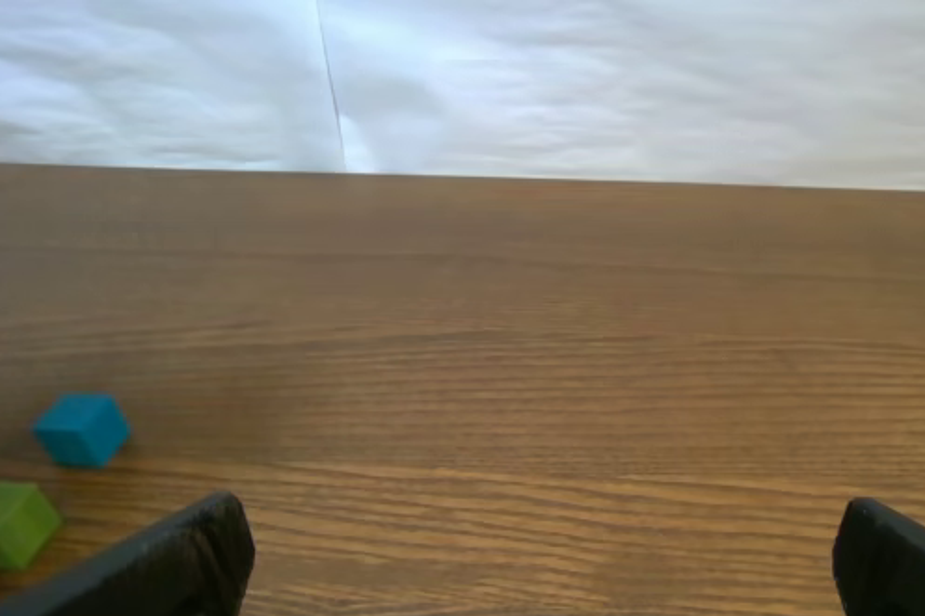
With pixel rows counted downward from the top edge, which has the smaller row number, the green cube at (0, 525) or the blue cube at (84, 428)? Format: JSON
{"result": "the blue cube"}
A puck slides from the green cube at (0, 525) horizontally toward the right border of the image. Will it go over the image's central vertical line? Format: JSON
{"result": "yes"}
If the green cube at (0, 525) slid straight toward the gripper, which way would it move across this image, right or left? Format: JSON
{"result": "right"}
